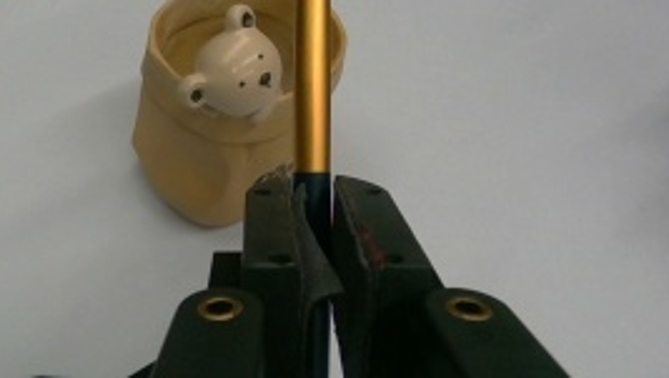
The depth at the point at <116, 346> is 0.204 m.
The point at <161, 236> and the point at <369, 11> sit about 0.204 m from each other.
The distance from the camera to the point at <88, 319> comes out to 0.206 m.
The range from the camera to the point at <369, 11> is 0.353 m.
The point at <33, 66> lies at a distance from the point at <116, 346> of about 0.157 m.
As for the point at <161, 236> and the point at <630, 68>, the farther away is the point at <630, 68>.
By my estimate, the point at <444, 249> is 0.270 m from the camera.
The point at <33, 66> has a depth from the camera of 0.264 m.
